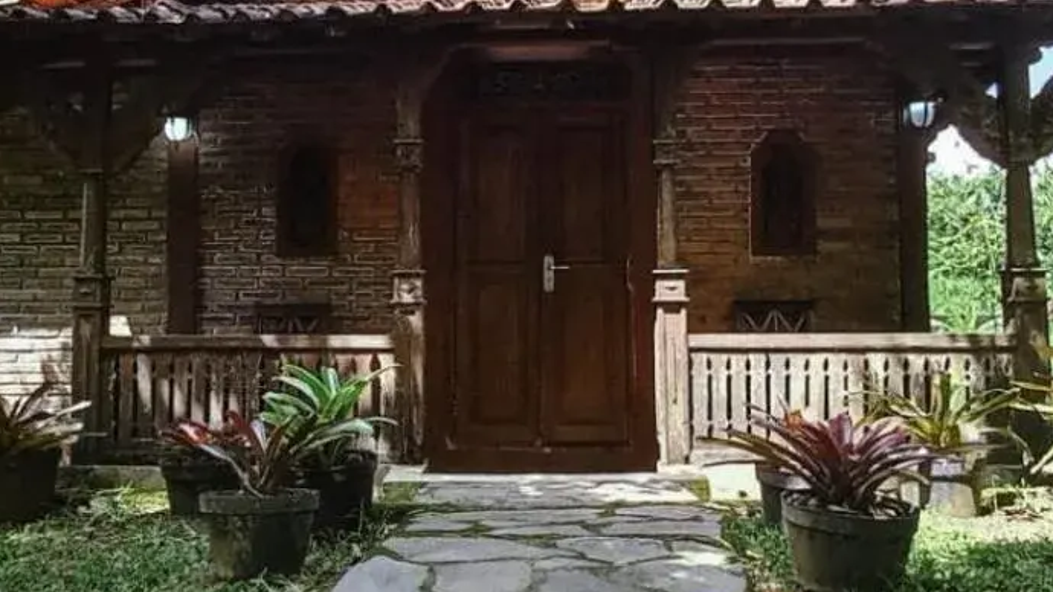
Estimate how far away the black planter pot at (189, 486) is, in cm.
518.4
